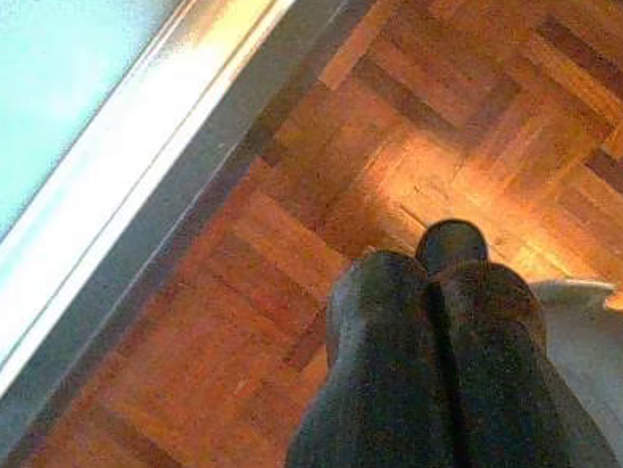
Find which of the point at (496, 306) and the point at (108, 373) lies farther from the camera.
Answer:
the point at (108, 373)
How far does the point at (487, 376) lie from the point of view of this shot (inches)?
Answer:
approximately 2.6 inches
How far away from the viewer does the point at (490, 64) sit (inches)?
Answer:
approximately 24.8 inches
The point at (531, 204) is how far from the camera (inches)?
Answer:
approximately 24.5 inches
